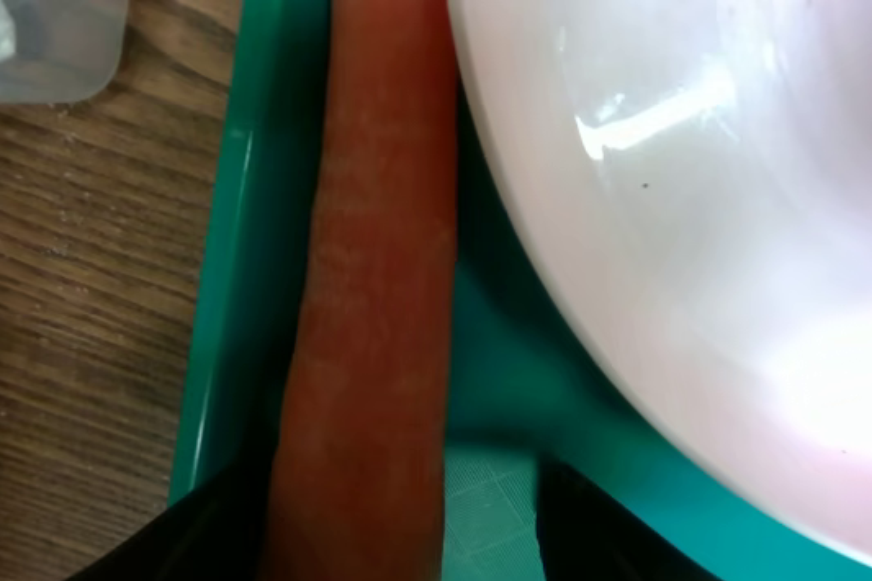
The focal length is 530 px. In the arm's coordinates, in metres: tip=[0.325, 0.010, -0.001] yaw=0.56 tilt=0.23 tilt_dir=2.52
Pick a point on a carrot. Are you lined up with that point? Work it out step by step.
Carrot: at (354, 537)
Spot straight below the gripper: (398, 484)
Error right in the image ≈ -0.004 m
Error up in the image ≈ 0.007 m (as if seen from straight overhead; perspective puts the point's pixel below the landing spot)
Image right, in the arm's axes = (cos(yaw), sin(yaw)) = (cos(0.56), sin(0.56)) = (0.847, 0.531)
Image up, in the arm's axes = (-sin(yaw), cos(yaw)) = (-0.531, 0.847)
Move = error right · image right + error up · image up = -0.004 · (0.847, 0.531) + 0.007 · (-0.531, 0.847) = (-0.007, 0.004) m
Target = tip + move = (0.325, 0.010) + (-0.007, 0.004) = (0.318, 0.014) m
Distance to move = √((-0.007)² + 0.004²) = 0.008 m
Lined up (within 0.02 m)? 0.008 < 0.02, so yes
